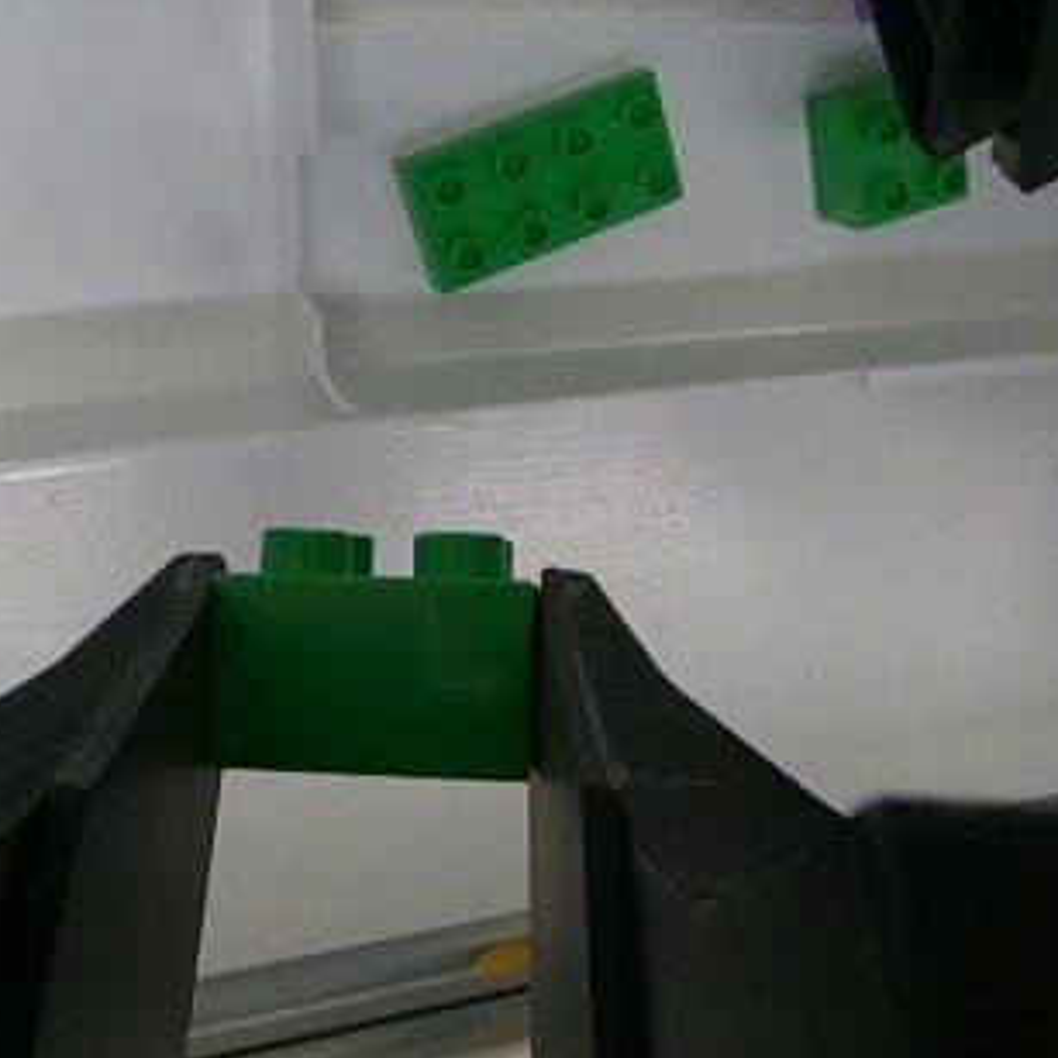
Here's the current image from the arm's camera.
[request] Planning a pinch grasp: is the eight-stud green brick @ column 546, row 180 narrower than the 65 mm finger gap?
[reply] Yes
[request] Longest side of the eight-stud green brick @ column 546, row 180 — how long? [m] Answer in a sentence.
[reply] The longest measurement of the eight-stud green brick @ column 546, row 180 is around 0.07 m.
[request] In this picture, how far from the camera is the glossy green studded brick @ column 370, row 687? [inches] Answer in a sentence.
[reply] The range from the camera to the glossy green studded brick @ column 370, row 687 is 5 in.
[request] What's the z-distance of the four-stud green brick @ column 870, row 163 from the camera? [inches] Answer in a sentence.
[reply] From the viewpoint of this photo, the four-stud green brick @ column 870, row 163 is 13 in away.
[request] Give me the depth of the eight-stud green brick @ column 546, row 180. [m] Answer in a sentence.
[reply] The eight-stud green brick @ column 546, row 180 lies at roughly 0.31 m from the camera.
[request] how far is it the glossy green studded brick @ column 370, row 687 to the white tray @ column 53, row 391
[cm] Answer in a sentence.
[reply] The estimated distance from the white tray @ column 53, row 391 to the glossy green studded brick @ column 370, row 687 is 19 cm.
